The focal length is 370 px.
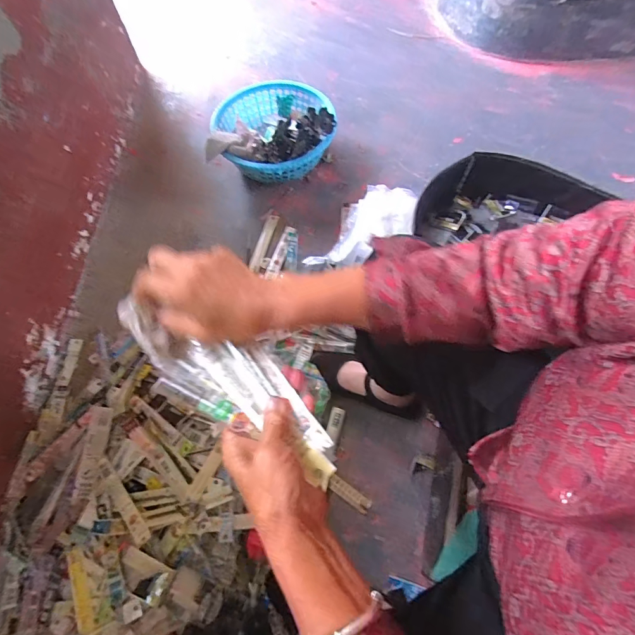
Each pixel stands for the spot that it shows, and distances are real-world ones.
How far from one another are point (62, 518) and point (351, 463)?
1.745ft

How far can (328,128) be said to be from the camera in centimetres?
94.9

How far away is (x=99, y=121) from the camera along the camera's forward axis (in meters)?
1.009

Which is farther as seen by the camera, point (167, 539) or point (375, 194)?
point (375, 194)

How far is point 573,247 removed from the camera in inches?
9.79

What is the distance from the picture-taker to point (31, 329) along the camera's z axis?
0.764 metres

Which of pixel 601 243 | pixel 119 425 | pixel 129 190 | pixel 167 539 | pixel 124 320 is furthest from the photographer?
pixel 129 190

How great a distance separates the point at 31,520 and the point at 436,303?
82.1cm

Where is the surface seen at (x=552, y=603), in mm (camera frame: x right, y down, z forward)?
(126, 153, 206)

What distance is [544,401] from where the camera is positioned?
0.865 ft

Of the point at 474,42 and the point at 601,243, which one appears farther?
the point at 474,42

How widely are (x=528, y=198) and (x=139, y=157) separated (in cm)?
107.8

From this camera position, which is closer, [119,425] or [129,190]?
[119,425]

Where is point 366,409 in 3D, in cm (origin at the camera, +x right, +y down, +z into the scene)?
(10.1, 19.3, 78.7)

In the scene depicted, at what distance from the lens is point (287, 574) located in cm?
25.4

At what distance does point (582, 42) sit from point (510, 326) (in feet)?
4.766

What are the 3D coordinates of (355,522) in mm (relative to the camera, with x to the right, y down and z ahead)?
(68, 371, 684)

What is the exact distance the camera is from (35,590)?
642 millimetres

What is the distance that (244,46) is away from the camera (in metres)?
1.311

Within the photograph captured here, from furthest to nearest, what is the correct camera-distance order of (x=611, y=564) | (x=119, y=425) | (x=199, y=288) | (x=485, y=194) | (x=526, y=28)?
(x=526, y=28) > (x=485, y=194) > (x=119, y=425) > (x=199, y=288) > (x=611, y=564)

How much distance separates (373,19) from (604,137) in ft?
3.038

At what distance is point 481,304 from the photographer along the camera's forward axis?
30.3 centimetres

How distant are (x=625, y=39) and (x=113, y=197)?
65.84 inches
